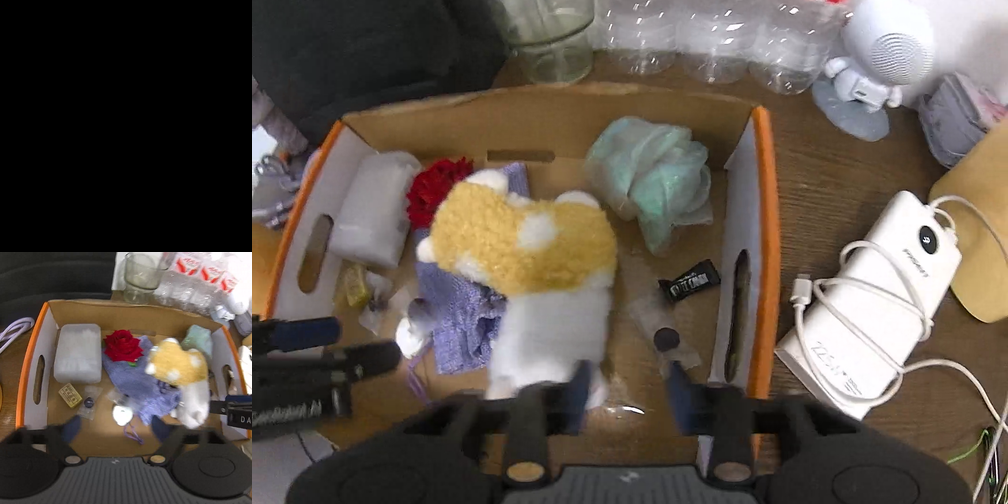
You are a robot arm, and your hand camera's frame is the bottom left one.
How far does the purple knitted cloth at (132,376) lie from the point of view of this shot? That's 214 millimeters.
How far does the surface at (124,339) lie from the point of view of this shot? That's 202 millimeters.
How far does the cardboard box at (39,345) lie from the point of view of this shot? That's 160 millimeters.
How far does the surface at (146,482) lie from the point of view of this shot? That's 44 millimeters.
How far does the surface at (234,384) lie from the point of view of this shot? That's 212 millimeters.
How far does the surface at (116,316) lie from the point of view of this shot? That's 218 millimeters.
